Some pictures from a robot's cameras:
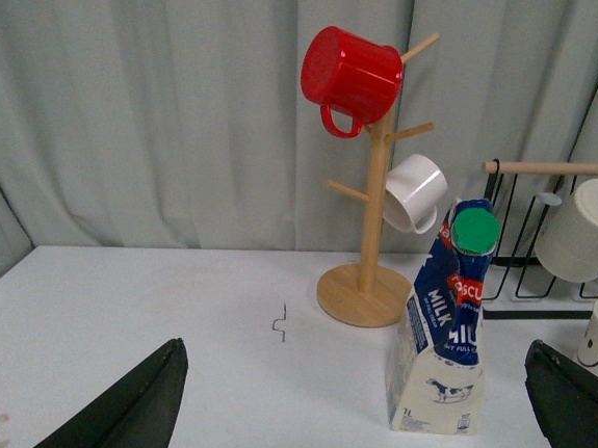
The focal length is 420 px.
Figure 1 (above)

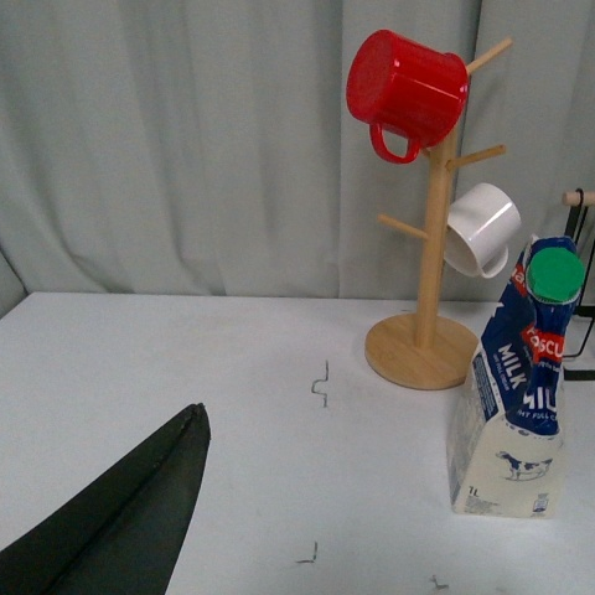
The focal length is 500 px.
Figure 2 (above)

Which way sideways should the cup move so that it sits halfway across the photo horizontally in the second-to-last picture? left
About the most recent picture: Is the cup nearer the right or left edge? right
